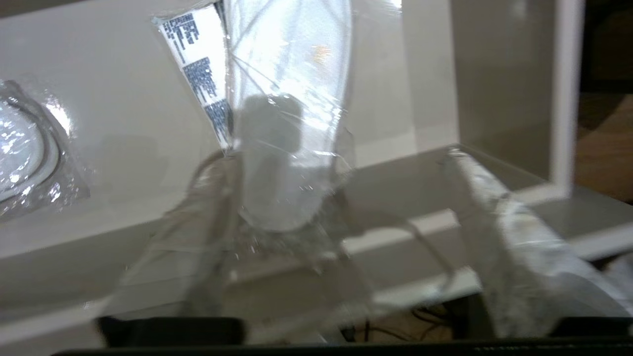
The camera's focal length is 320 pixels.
Estimate the distance between the camera and the spot at <202, 53>.
(a) 12 inches
(b) 6 inches
a
For this image, is the spot at <428, 107> less than 20 inches away from the camera?
(a) Yes
(b) No
a
How far away from the viewer does the spot at <138, 38> sit?
(a) 8 inches
(b) 13 inches
(c) 5 inches
(d) 3 inches
b
